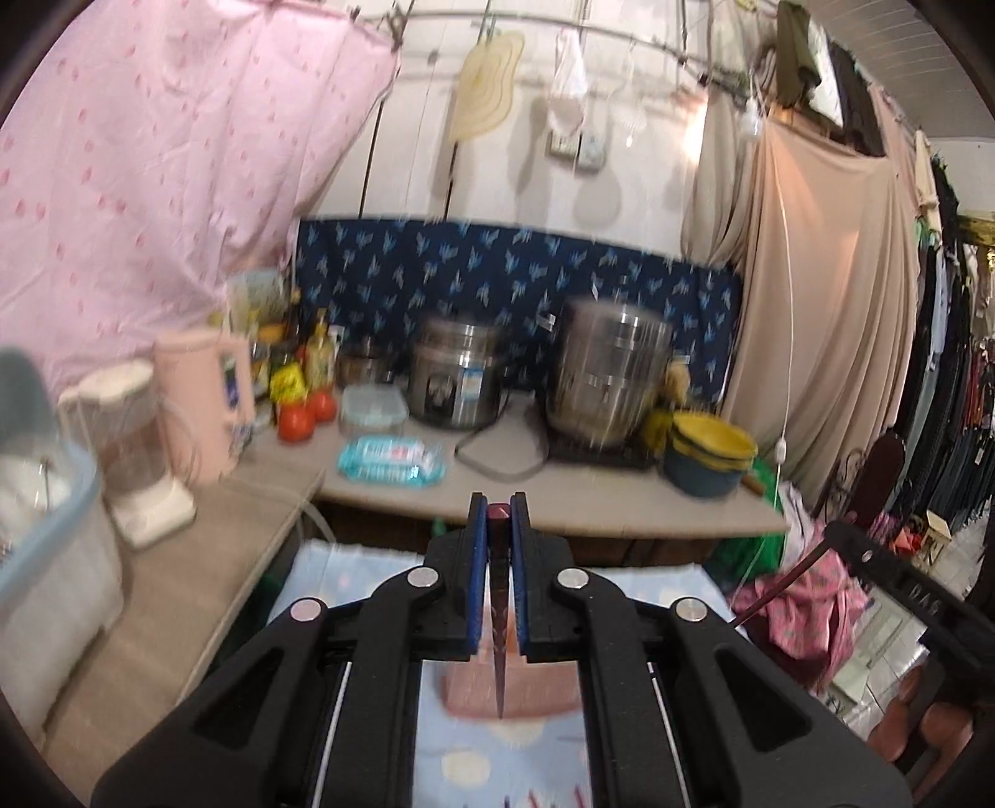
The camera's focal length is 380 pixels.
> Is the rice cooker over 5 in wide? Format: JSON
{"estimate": true}
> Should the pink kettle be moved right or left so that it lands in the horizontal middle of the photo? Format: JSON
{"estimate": "right"}
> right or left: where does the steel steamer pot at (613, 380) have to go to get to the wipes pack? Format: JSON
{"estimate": "left"}
